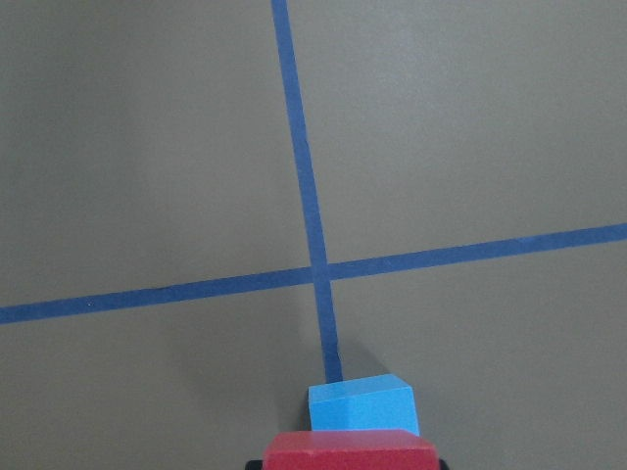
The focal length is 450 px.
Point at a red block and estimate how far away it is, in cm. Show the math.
Location: (351, 450)
Opposite edges: (266, 449), (435, 449)
Span in the image = 435 - 266 = 169 px
Actual span: about 5.5 cm
Distance from the camera = focal length * actual span / span in the image = 450 * 5.5 / 169 = 14.6 cm
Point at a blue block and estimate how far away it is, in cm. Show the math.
Location: (361, 406)
Opposite edges: (309, 400), (416, 405)
Span in the image = sqrt((416 - 309)^2 + (405 - 400)^2) = 107 px
Actual span: about 4.7 cm
Distance from the camera = focal length * actual span / span in the image = 450 * 4.7 / 107 = 19.8 cm
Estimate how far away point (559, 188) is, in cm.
26.5
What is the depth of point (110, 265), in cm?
25.4
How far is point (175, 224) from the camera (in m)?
0.26
